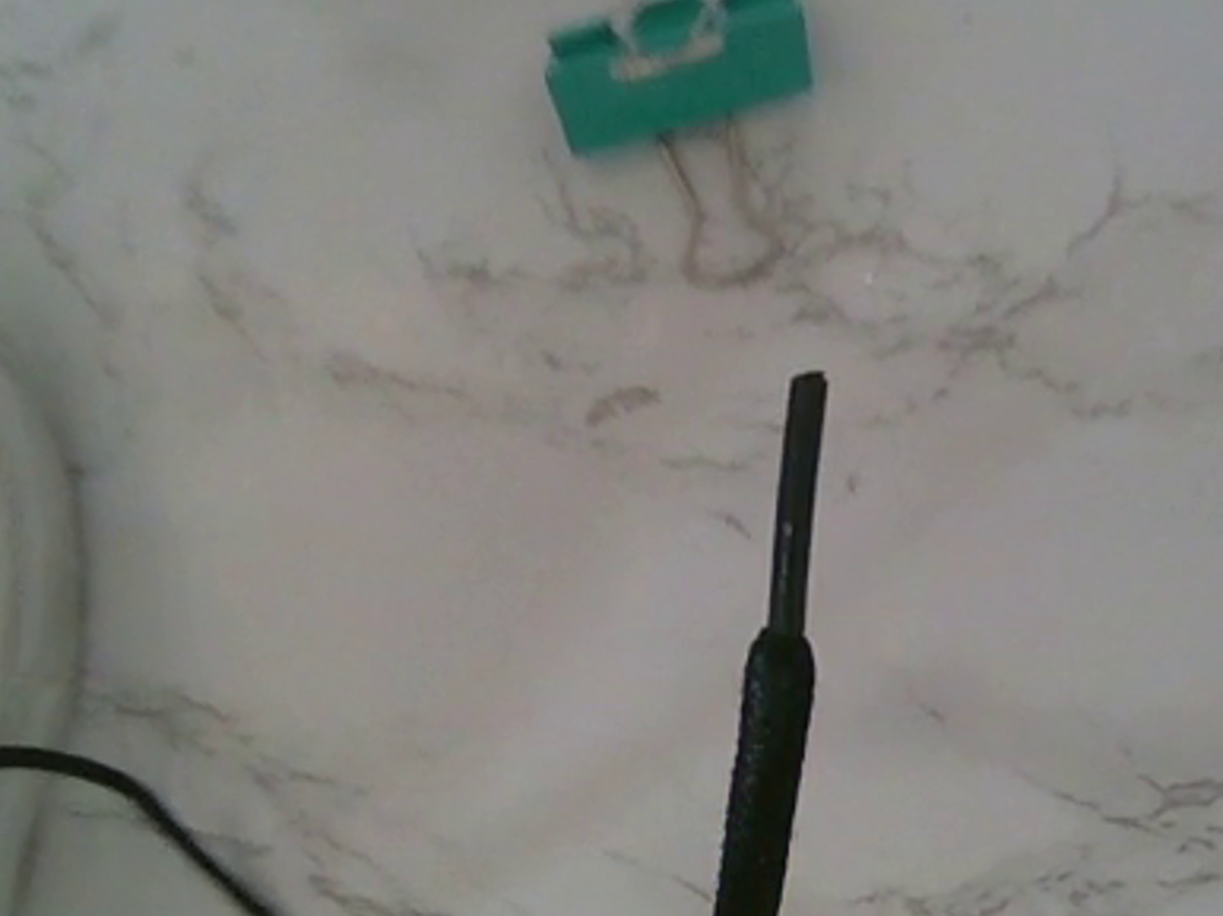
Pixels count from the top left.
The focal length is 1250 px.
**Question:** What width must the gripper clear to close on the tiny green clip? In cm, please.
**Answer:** 2.7

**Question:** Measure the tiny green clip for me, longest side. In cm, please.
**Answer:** 5.2

